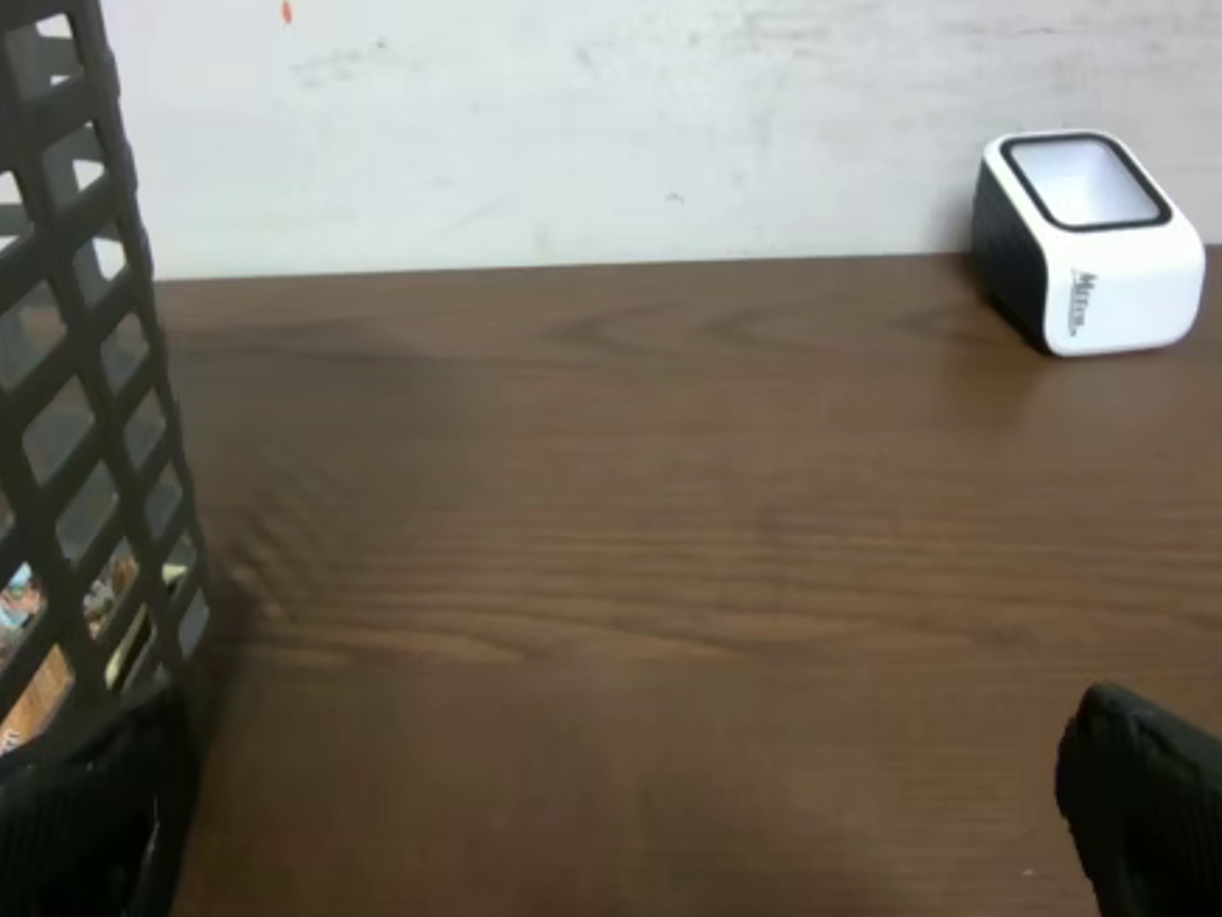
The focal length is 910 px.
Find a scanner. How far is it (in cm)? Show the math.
Location: (1088, 242)
Edges: (971, 245), (1203, 245)
Span in pixels = 1203 − 971 = 232 px
Physical span ≈ 12.3 cm
Distance from the camera = focal length × physical span ÷ span in pixels = 910 × 12.3 ÷ 232 = 48.2 cm
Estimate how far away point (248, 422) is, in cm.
46.3
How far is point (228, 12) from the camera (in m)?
0.538
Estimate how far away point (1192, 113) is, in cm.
55.7
